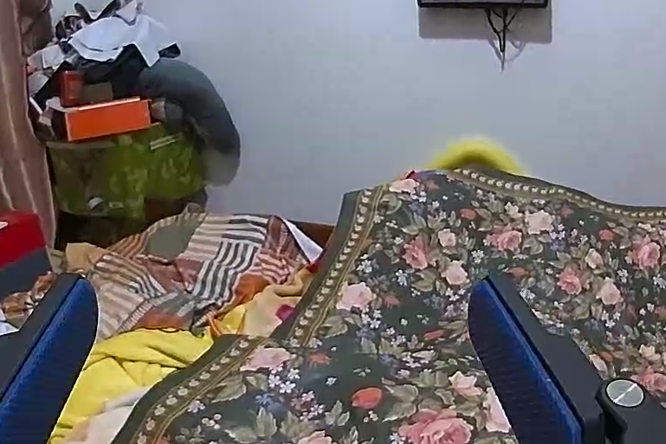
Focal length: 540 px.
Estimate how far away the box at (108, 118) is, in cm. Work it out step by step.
Real span ≈ 28.0 cm
Edges: (65, 126), (149, 111)
Apparent span = √((149 − 65)² + (126 − 111)²) = 85 px
Distance from the camera = focal length × real span / apparent span = 540 × 28.0 / 85 = 177.9 cm
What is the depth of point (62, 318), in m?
0.10
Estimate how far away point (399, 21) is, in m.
1.64
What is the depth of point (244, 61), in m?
1.92
